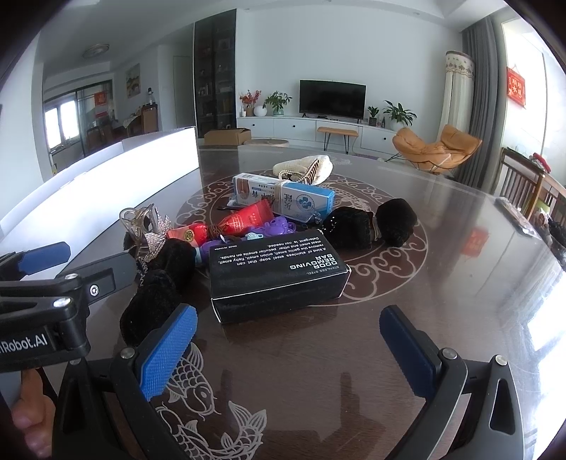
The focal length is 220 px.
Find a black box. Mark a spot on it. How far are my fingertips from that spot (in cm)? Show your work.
Where the fingertips would meet: pixel (288, 302), depth: about 12.9 cm
Black box: pixel (272, 275), depth: about 13.7 cm
Forward = object depth - fingertip depth = 13.7 - 12.9 = 0.8 cm
Right of the fingertips: about -1.0 cm
Down from the fingertips: about -1.6 cm
Distance = sqrt(forward^2 + right^2 + down^2) = sqrt(0.8^2 + (-1.0)^2 + (-1.6)^2) = 2.0 cm
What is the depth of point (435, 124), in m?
2.039
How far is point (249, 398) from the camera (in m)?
0.110
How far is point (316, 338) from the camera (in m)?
0.148
